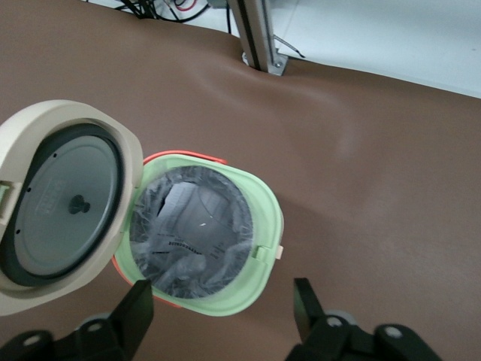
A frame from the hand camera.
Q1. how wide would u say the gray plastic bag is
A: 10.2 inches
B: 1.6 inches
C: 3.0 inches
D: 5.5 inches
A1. D

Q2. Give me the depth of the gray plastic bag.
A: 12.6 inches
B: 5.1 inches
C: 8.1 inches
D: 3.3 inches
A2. A

